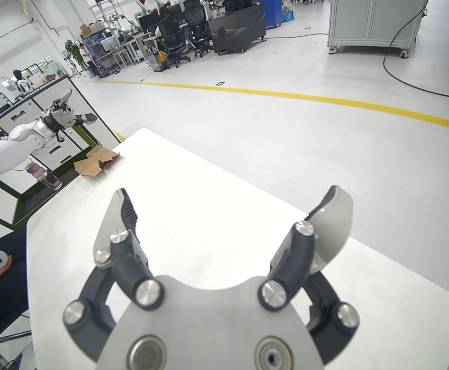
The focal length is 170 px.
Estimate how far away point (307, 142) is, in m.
1.287
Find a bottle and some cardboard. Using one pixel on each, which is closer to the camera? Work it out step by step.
Bottle: pixel (41, 173), depth: about 79.1 cm
Cardboard: pixel (100, 157), depth: about 60.1 cm
Comparison: 60.1 < 79.1
Answer: cardboard
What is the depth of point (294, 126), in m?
1.448
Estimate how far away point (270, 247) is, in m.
0.303
